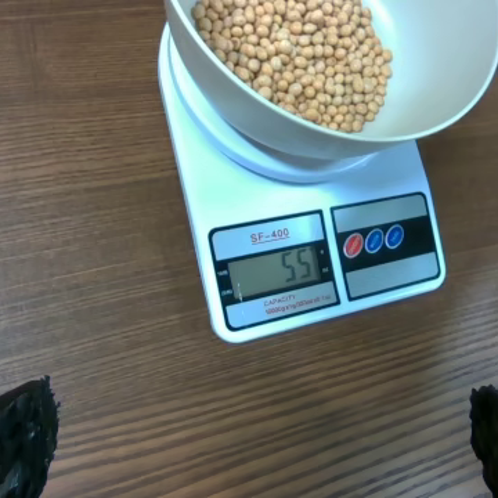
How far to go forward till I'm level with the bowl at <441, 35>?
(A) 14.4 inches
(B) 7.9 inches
B
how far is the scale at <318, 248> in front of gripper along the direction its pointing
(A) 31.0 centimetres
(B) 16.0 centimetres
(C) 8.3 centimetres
B
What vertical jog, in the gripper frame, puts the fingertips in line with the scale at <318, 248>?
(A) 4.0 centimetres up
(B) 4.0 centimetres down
B
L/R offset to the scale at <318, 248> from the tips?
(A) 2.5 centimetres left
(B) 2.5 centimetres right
B
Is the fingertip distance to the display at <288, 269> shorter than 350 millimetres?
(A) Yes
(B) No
A
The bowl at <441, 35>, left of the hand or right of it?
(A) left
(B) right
B
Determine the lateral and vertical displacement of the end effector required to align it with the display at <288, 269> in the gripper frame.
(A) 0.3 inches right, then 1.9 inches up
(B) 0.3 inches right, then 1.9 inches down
B
